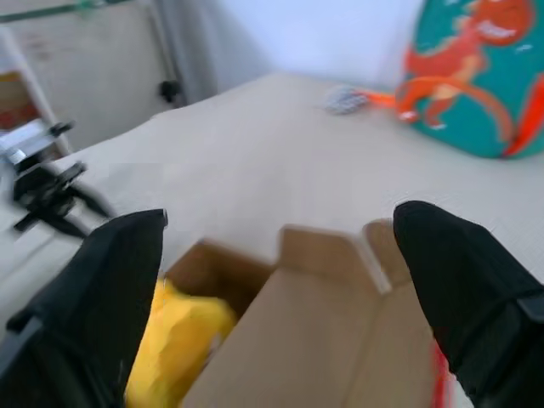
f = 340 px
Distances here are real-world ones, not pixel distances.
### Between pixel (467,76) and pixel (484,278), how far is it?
52.7 centimeters.

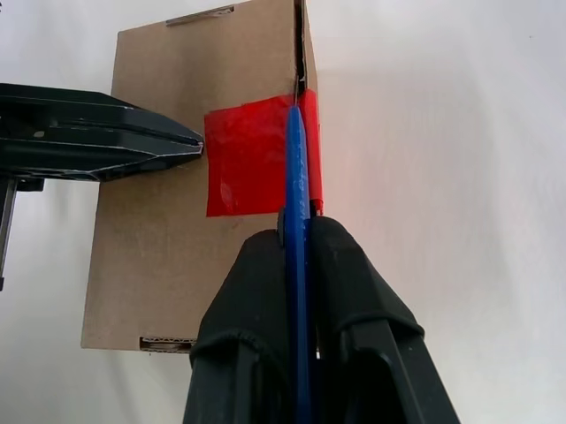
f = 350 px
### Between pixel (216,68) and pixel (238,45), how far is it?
1.3 centimeters.

